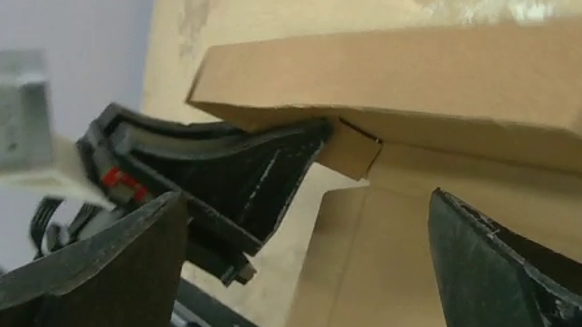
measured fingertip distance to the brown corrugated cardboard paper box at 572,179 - 14.3 centimetres.
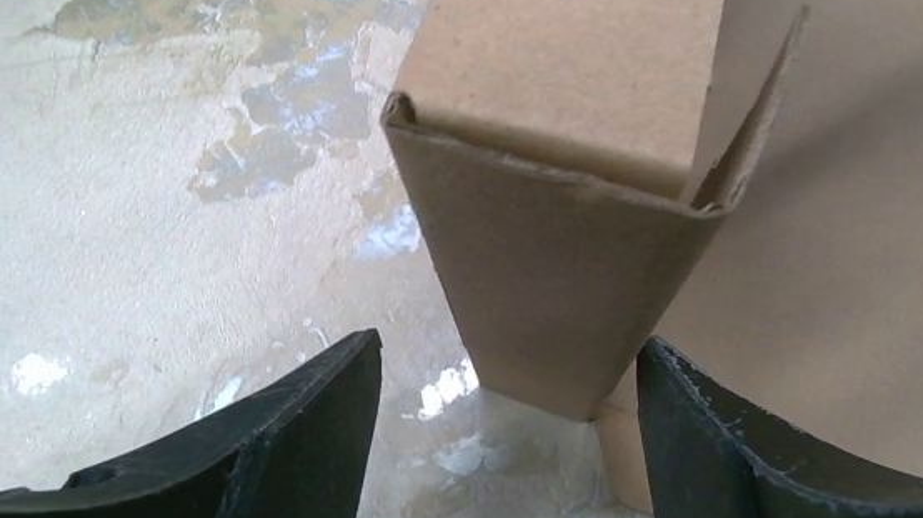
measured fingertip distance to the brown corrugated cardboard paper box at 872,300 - 11.6 centimetres.
